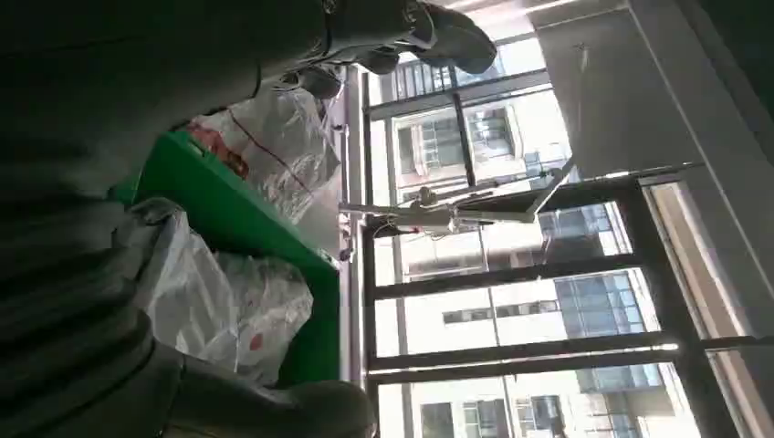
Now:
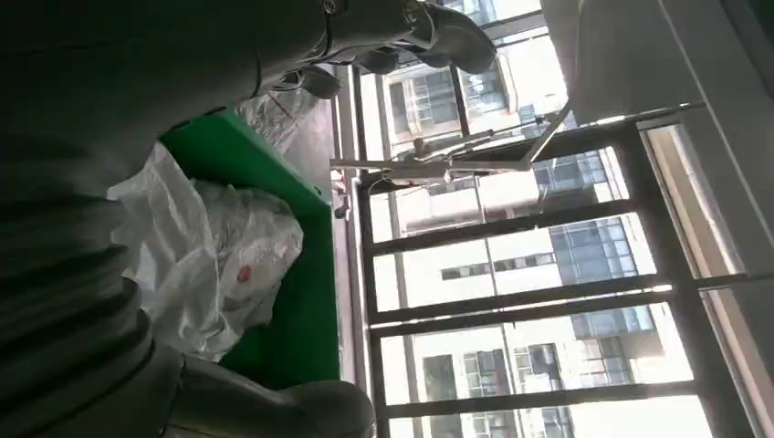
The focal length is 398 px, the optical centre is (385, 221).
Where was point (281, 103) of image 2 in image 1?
[300, 178]
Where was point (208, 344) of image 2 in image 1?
hidden
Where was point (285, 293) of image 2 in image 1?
[291, 354]
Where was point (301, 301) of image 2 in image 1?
[307, 363]
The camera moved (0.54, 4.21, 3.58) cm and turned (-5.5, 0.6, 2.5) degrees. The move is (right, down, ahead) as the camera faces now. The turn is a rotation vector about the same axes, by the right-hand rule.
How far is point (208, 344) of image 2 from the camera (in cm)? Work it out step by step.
Same point in image 1: hidden, so can't triangulate
Depth ≈ 32.5 cm
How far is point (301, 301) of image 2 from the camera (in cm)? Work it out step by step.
Same point in image 1: (307, 363)
Lens distortion: small
Corrected for the turn = (307, 363) rotated by (5.5, -0.6, -2.5) degrees = (310, 325)
Shift in y = 325 - 301 = 24 px
Pixels from centre = 325 - 221 = 104 px
Depth = (focal length · move down - pixels from centre · move ahead) / shift = (398 · 4.21 - 104 · 3.58) / 24 = (1675.58 - 372.32) / 24 = 1303.26 / 24 = 54.3 cm
